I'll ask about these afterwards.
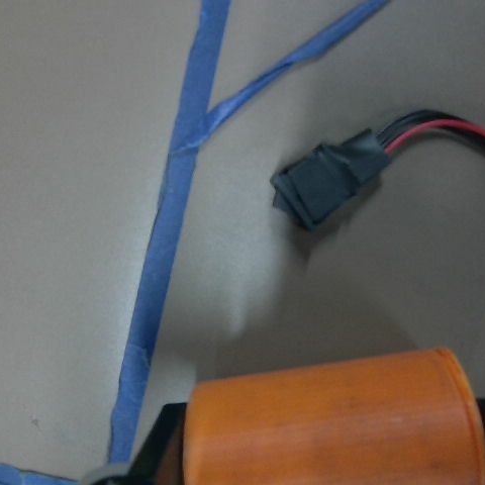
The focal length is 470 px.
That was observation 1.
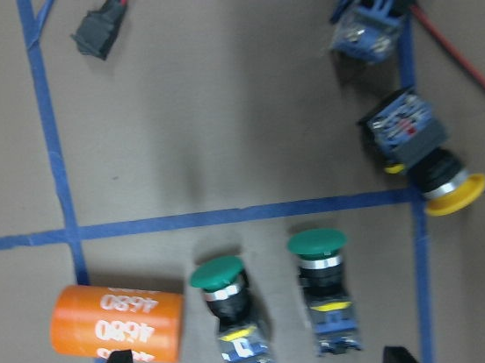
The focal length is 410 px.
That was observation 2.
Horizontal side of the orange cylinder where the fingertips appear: right
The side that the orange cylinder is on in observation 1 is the right.
